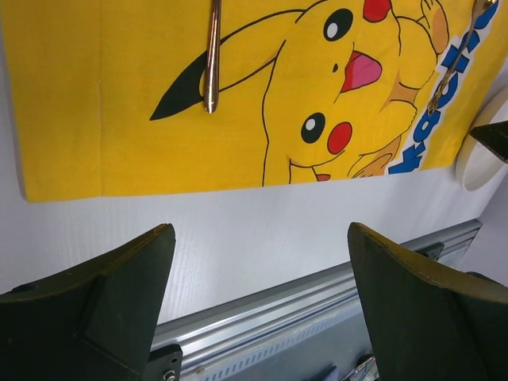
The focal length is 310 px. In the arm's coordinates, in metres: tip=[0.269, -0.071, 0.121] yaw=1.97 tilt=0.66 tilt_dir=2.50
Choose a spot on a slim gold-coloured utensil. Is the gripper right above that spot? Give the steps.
Slim gold-coloured utensil: pixel (214, 44)
Going straight down, the gripper lands at: (179, 152)
Offset right in the image ≈ 0.033 m
Offset up in the image ≈ 0.071 m
Image right, in the arm's axes = (cos(yaw), sin(yaw)) = (cos(1.97), sin(1.97)) = (-0.389, 0.921)
Image up, in the arm's axes = (-sin(yaw), cos(yaw)) = (-0.921, -0.389)
Move = offset right × image right + offset up × image up = 0.033 × (-0.389, 0.921) + 0.071 × (-0.921, -0.389) = (-0.078, 0.003) m
Goal = tip + move = (0.269, -0.071) + (-0.078, 0.003) = (0.191, -0.068) m
Length of the move = √((-0.078)² + 0.003²) = 0.078 m
Lined up (within 0.02 m)? 0.078 ≥ 0.02, so no
